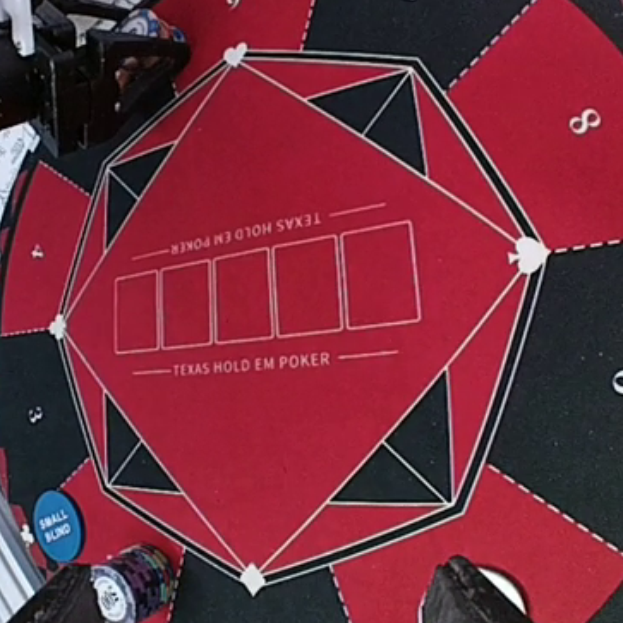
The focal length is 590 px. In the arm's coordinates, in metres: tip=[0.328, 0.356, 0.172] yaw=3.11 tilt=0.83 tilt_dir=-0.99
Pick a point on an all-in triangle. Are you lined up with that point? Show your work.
All-in triangle: at (421, 436)
Where the gripper would land if lowered vertically: (465, 479)
Offset right in the image ≈ -0.020 m
Offset up in the image ≈ 0.019 m
Image right, in the arm's axes = (cos(yaw), sin(yaw)) = (cos(3.11), sin(3.11)) = (-1.000, 0.032)
Image up, in the arm's axes = (-sin(yaw), cos(yaw)) = (-0.032, -1.000)
Move = offset right · image right + offset up · image up = -0.020 · (-1.000, 0.032) + 0.019 · (-0.032, -1.000) = (0.019, -0.020) m
Target = tip + move = (0.328, 0.356) + (0.019, -0.020) = (0.347, 0.336) m
Distance to move = √(0.019² + (-0.020)²) = 0.028 m
Lined up (within 0.02 m)? 0.028 ≥ 0.02, so no
